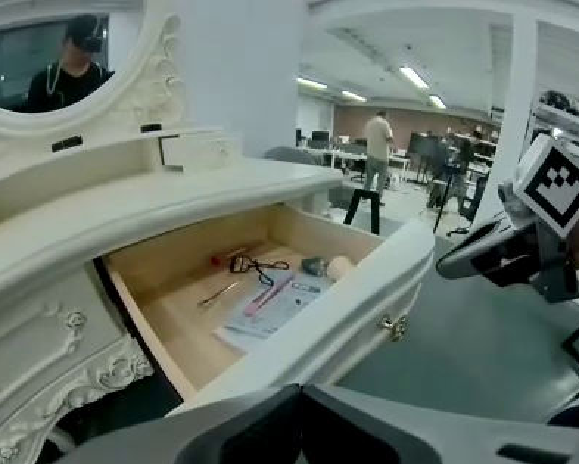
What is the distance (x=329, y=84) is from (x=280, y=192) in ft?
19.48

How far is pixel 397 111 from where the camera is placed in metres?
5.85

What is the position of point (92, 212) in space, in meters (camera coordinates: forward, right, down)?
(0.235, -0.250, -0.036)

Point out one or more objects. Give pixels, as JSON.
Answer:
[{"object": "brass knob", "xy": [391, 326]}]

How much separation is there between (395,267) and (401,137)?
703.1 cm

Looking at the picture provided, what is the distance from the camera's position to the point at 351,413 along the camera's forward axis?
63 mm

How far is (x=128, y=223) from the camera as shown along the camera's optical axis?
0.21 m

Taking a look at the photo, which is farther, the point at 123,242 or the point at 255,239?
the point at 255,239

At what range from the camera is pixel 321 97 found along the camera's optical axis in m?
5.50

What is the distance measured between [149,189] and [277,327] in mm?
288

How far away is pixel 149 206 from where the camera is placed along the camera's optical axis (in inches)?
9.29

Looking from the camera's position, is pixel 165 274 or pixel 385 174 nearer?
pixel 165 274

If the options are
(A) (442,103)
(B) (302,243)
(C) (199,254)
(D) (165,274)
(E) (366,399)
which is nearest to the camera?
(E) (366,399)

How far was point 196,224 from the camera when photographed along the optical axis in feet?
1.14

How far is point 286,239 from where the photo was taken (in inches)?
17.58

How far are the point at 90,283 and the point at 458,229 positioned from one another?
3954 mm

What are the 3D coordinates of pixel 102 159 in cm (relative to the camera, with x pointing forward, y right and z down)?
(41.1, -40.5, -17.6)

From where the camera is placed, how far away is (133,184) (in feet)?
1.24
